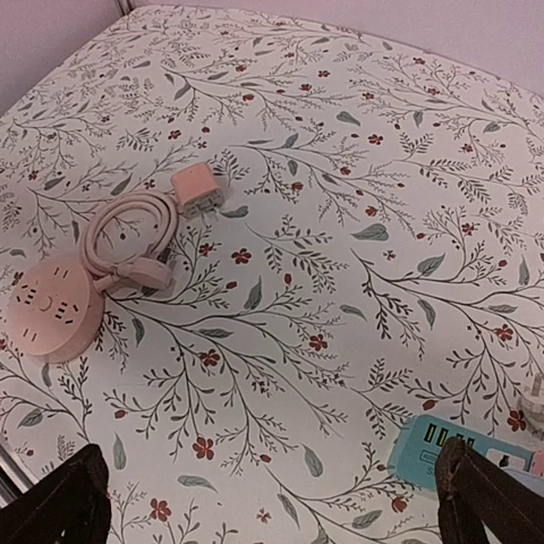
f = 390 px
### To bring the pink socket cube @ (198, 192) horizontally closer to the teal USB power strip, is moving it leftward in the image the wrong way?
yes

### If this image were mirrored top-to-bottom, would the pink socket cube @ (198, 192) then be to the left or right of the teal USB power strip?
left

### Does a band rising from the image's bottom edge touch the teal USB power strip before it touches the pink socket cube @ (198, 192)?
yes

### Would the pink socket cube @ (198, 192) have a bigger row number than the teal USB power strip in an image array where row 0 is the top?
no

